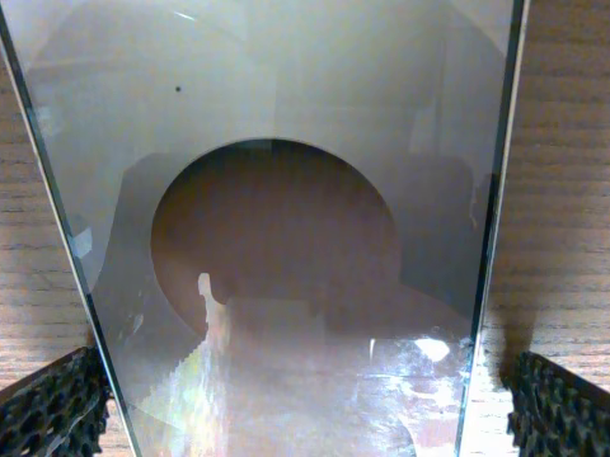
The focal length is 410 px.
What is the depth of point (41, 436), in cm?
7.2
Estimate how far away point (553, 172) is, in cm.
7.9
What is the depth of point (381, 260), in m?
0.081
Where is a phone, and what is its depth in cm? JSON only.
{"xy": [270, 133], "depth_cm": 7.1}
